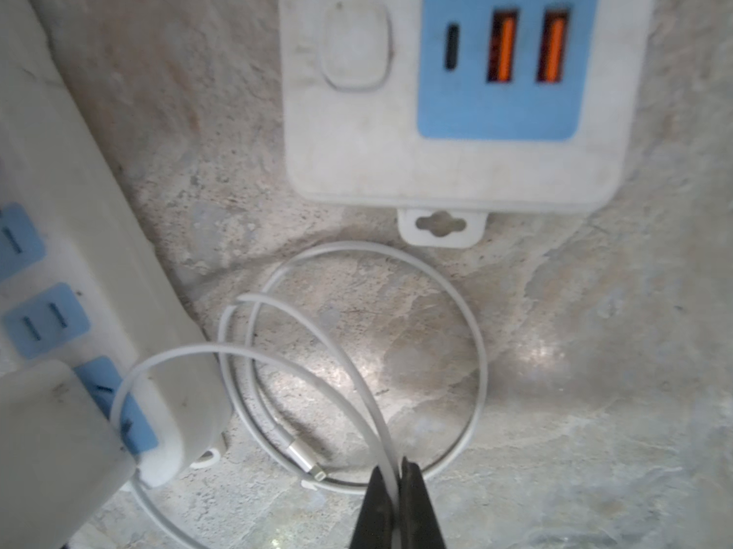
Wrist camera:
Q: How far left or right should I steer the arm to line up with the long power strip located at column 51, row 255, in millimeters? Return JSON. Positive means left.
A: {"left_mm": 112}
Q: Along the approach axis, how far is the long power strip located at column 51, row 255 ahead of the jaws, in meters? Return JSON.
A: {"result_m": 0.035}
